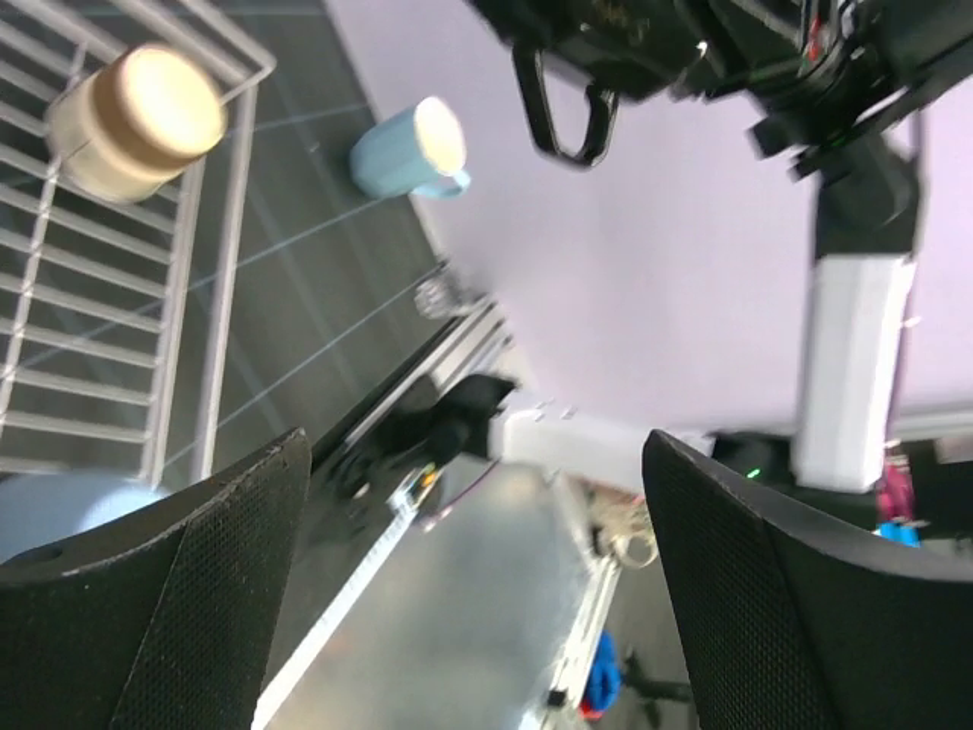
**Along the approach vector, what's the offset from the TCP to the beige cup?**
251 millimetres

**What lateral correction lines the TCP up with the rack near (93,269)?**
Left by 281 millimetres

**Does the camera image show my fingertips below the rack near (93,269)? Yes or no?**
Yes

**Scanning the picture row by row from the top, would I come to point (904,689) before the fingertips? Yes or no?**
No

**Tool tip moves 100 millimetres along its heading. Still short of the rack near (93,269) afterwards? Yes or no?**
Yes

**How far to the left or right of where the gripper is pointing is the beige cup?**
Left by 197 millimetres

